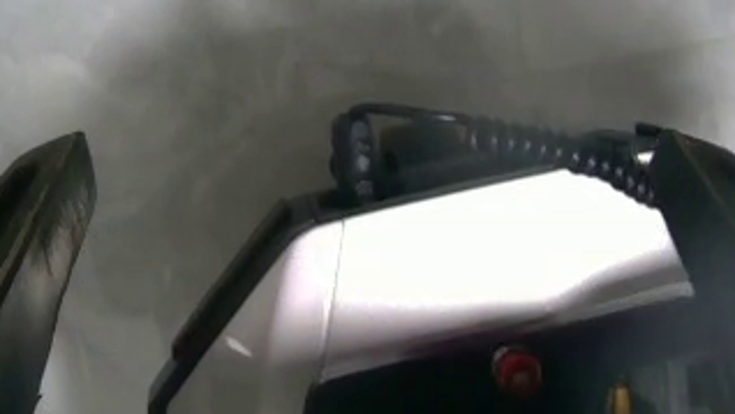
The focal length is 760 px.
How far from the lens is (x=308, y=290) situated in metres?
0.426

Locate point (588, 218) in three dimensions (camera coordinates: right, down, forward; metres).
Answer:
(0.125, 0.006, 0.442)

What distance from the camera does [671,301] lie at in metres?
0.475

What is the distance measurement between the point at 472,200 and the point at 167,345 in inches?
14.00

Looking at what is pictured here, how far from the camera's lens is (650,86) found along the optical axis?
675 millimetres

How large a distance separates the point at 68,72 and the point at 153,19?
3.13 inches

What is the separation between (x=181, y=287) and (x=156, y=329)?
4.5 cm

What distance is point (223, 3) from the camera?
0.585 meters

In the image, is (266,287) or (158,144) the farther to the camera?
(158,144)

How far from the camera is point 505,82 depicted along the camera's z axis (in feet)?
2.127

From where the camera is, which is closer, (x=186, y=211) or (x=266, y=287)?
(x=266, y=287)

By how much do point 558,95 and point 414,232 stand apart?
293 mm

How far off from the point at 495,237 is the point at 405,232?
5.3 centimetres

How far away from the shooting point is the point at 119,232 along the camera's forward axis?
0.624 metres

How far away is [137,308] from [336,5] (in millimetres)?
309

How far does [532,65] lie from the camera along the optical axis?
0.649 metres

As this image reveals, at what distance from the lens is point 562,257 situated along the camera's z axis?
450 mm

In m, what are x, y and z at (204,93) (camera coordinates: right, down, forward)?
(-0.134, -0.092, 0.604)

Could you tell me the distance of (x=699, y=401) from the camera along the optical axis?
0.517m

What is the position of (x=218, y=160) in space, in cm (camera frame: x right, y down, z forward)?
(-12.7, -3.9, 62.2)
